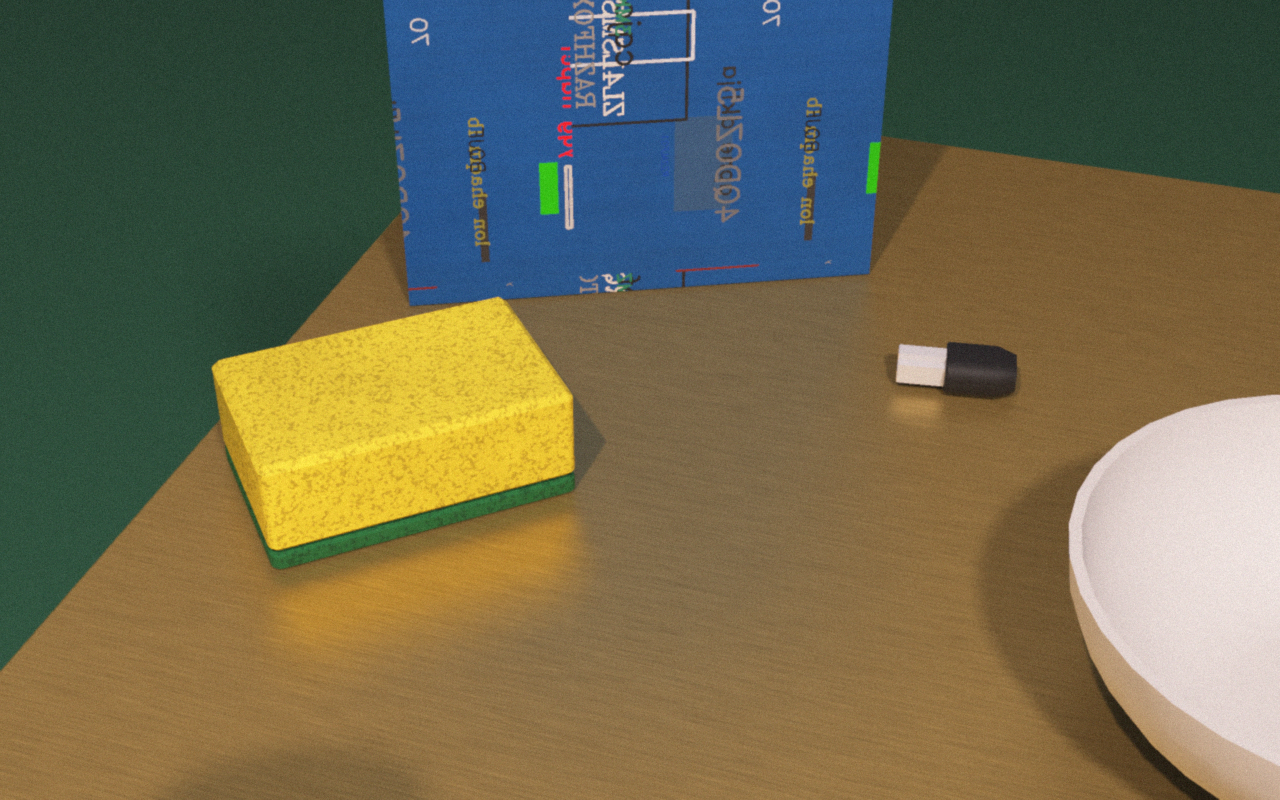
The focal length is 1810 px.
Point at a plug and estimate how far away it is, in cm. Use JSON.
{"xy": [960, 368], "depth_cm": 56.1}
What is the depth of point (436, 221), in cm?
59.2
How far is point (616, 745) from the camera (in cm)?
44.6
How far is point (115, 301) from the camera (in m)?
1.82
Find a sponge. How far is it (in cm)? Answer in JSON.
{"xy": [394, 430], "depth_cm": 49.3}
